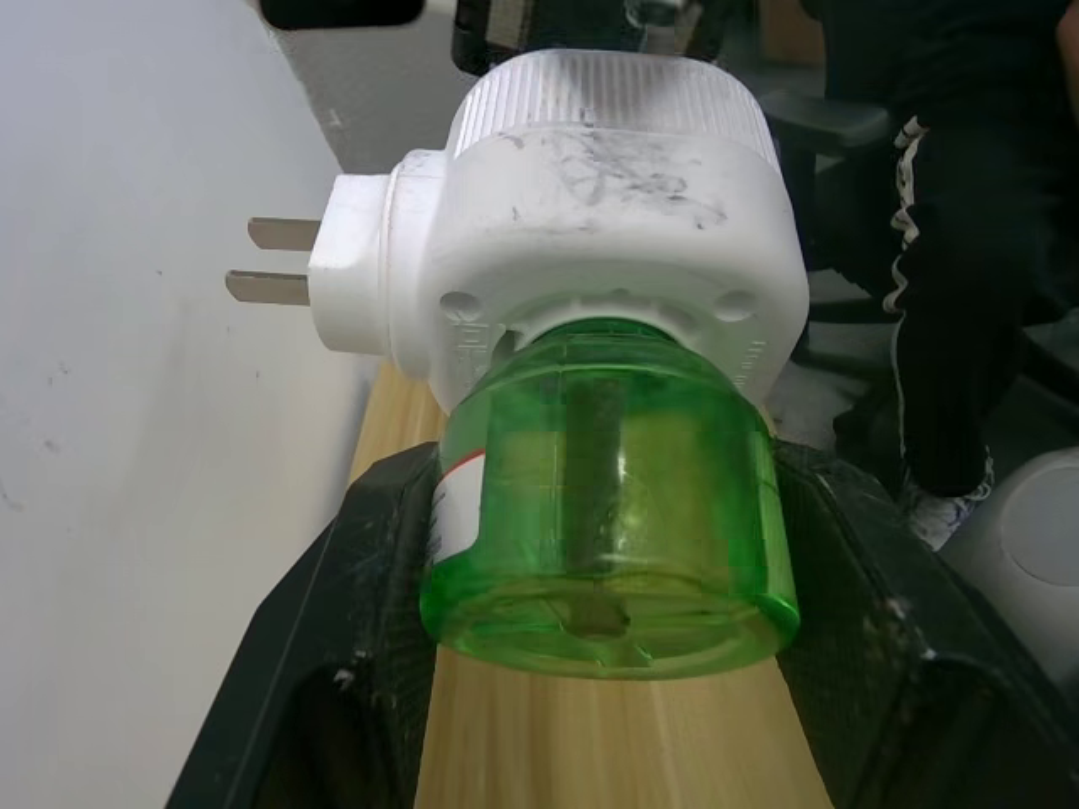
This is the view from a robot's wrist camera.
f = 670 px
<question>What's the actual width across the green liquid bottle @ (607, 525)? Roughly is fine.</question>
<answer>Around 4 centimetres across.</answer>
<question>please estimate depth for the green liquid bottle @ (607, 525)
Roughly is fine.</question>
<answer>I'd say 6 centimetres.</answer>
